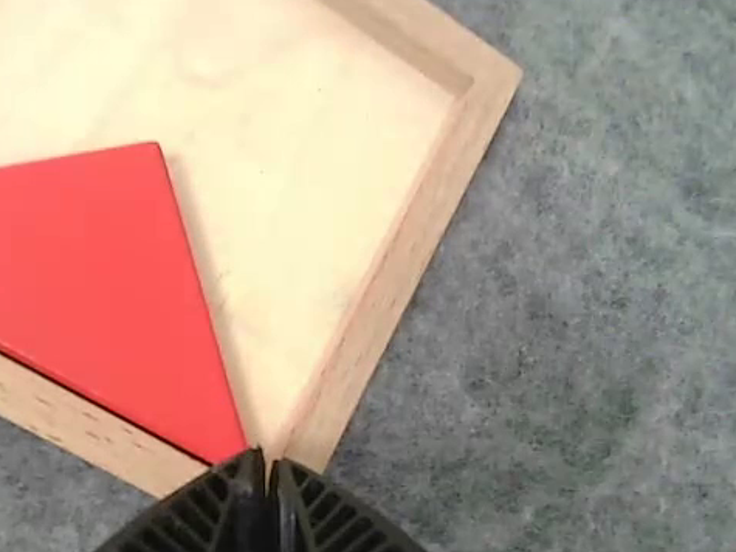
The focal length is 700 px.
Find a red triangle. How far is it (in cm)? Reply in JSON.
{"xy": [58, 261], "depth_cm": 12.9}
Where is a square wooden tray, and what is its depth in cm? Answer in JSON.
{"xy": [324, 120], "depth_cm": 15.6}
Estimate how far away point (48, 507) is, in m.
0.13
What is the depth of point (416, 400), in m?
0.15
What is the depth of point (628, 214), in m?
0.18
